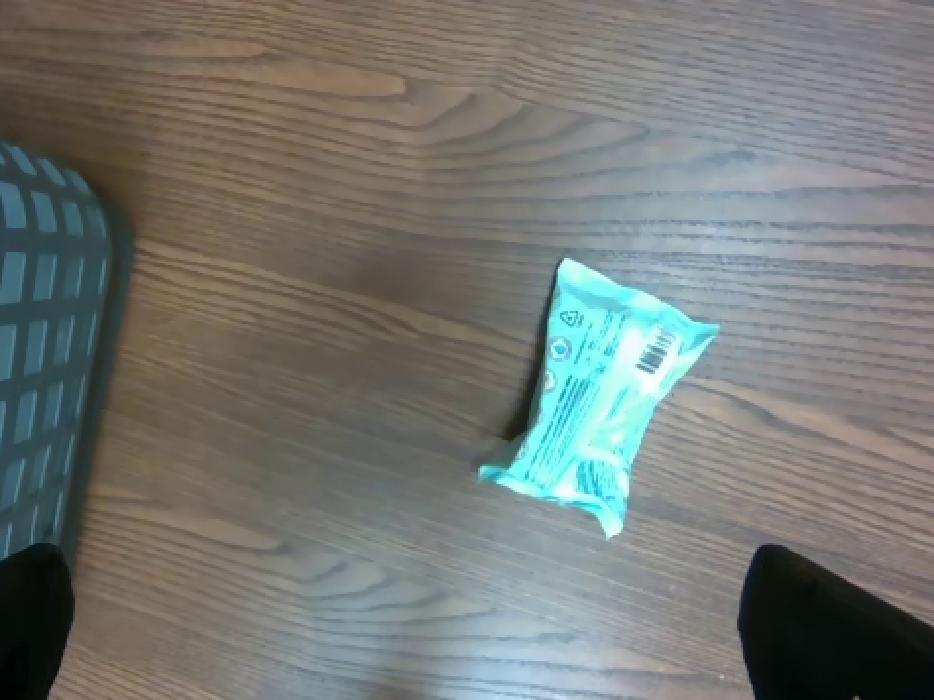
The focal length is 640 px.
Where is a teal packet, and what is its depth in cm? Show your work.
Location: (624, 345)
Opposite edges: (545, 498), (641, 291)
Apparent span = √((641 − 545)² + (498 − 291)²) = 228 px
True span ≈ 12.1 cm
Depth = focal length × true span / apparent span = 640 × 12.1 / 228 = 34.0 cm
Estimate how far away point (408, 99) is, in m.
0.356
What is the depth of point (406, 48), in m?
0.353
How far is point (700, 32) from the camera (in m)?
0.324
